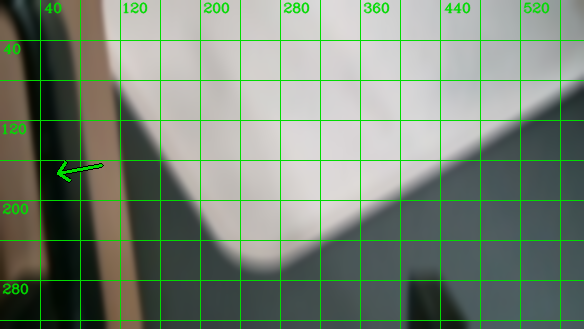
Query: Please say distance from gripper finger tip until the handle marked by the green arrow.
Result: 5.1cm
